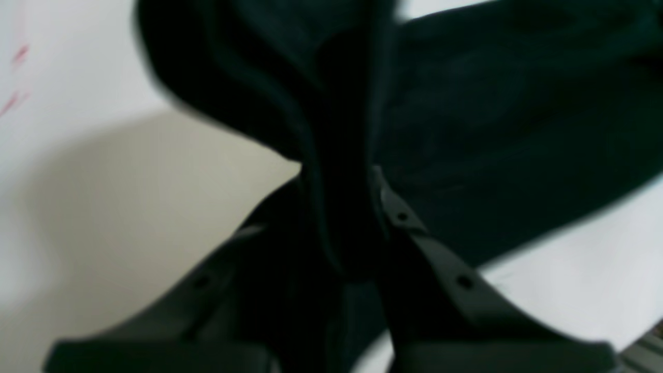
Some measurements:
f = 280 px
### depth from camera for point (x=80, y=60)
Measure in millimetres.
Estimated at 205mm.

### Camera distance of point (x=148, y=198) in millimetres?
That's 206mm.

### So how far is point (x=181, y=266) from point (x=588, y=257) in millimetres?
Roughly 326mm.

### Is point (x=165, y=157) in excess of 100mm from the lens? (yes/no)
Yes

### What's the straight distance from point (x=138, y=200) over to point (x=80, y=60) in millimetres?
About 113mm, straight-line.

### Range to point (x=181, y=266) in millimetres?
Roughly 204mm.

